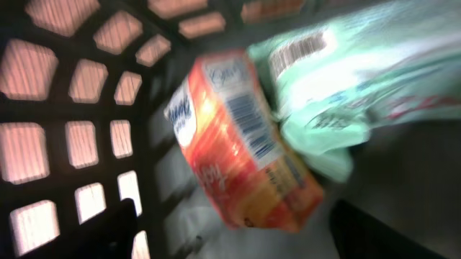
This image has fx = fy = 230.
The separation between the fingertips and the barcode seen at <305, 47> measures 0.074 metres.
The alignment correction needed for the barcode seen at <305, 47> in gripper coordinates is 0.031 metres to the right and 0.061 metres up.
